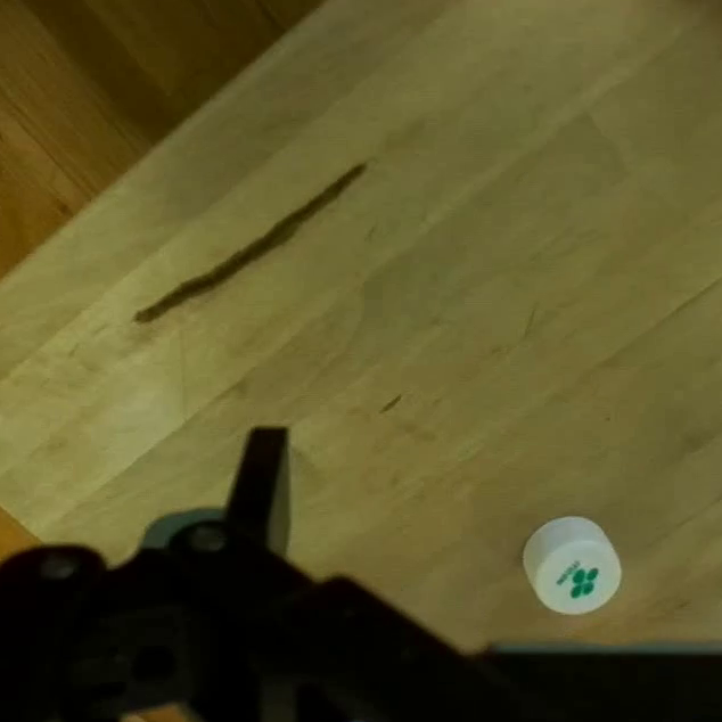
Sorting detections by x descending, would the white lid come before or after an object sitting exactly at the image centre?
Before.
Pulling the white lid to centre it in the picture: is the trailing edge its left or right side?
Right.
